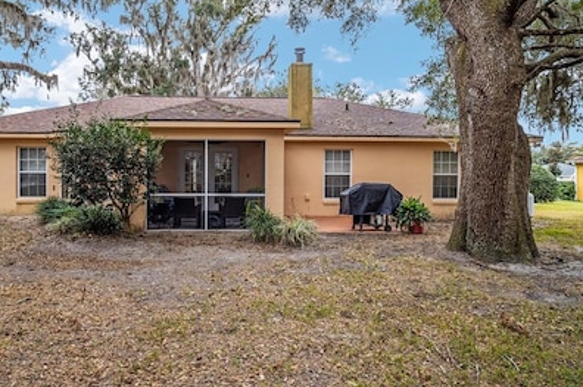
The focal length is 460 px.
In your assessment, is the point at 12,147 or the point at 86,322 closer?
the point at 86,322

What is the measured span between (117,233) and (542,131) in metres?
9.83

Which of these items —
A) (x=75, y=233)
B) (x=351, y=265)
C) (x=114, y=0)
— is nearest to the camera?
(x=351, y=265)

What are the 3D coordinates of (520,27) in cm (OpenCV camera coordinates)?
(375, -279, 815)

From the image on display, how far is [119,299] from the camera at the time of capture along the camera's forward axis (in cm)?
516

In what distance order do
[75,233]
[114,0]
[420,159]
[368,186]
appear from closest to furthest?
[75,233] < [368,186] < [420,159] < [114,0]

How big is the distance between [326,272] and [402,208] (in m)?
4.74

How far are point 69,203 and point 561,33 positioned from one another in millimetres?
9361

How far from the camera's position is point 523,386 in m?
3.77

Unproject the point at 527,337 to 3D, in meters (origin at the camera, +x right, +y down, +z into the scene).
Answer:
(2.19, 1.36, 4.74)

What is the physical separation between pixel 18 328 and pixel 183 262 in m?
3.18

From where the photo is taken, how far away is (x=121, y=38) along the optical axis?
2274cm

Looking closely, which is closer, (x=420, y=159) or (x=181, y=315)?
(x=181, y=315)

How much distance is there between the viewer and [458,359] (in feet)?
13.5

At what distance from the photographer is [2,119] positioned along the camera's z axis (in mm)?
12483

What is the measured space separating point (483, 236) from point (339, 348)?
4.89 meters

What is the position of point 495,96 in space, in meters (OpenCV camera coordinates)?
(3.21, -1.58, 7.83)

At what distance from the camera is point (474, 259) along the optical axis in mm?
8065

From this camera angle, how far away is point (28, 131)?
37.6ft

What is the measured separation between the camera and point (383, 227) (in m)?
11.4

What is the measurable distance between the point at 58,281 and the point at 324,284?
355 centimetres

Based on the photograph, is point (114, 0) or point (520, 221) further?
point (114, 0)

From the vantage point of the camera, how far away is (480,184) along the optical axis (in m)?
8.07
